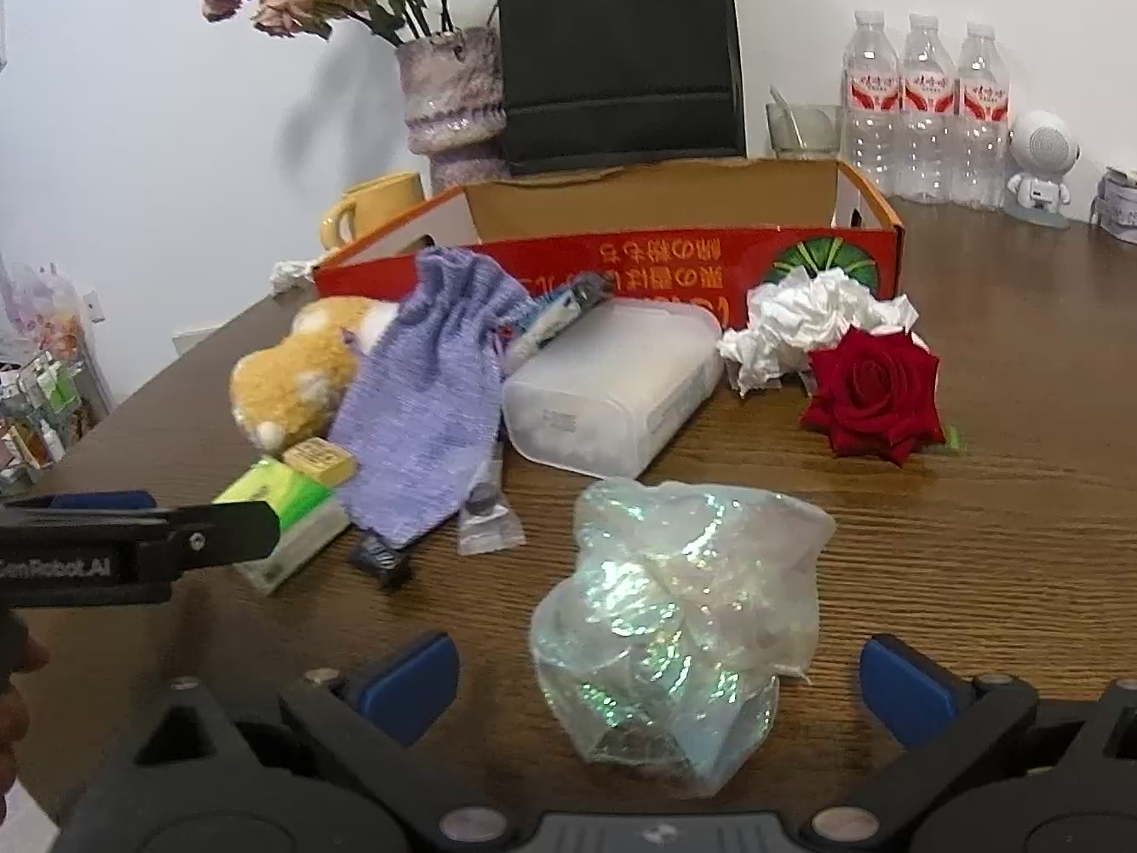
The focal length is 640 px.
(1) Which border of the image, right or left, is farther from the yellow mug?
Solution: right
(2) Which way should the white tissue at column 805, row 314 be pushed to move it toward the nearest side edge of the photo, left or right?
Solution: right
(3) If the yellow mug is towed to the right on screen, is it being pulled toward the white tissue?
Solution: yes
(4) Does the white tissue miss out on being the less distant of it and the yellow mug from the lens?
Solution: no
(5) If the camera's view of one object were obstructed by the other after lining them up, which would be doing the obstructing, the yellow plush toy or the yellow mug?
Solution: the yellow plush toy
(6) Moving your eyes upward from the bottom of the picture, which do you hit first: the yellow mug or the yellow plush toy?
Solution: the yellow plush toy
